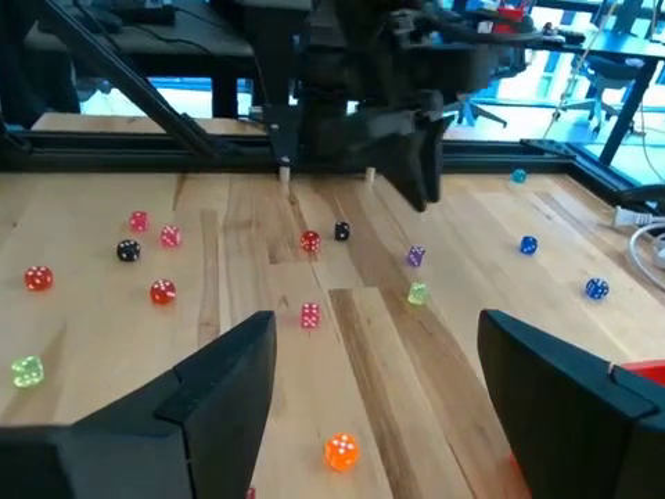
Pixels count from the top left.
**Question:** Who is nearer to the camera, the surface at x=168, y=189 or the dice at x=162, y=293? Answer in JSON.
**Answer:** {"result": "dice at x=162, y=293"}

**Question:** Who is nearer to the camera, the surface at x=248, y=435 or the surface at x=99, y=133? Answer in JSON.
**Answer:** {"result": "surface at x=248, y=435"}

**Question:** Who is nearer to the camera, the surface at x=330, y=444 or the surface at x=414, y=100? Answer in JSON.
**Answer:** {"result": "surface at x=330, y=444"}

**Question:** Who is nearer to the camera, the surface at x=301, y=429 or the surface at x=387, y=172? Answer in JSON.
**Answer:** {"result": "surface at x=301, y=429"}

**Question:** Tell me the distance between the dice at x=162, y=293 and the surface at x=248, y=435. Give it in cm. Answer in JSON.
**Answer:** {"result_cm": 27.7}

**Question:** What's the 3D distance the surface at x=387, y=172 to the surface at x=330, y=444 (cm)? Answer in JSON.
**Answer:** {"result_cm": 23.0}

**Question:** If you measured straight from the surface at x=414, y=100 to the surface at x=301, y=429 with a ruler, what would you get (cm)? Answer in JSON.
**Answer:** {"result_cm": 25.7}

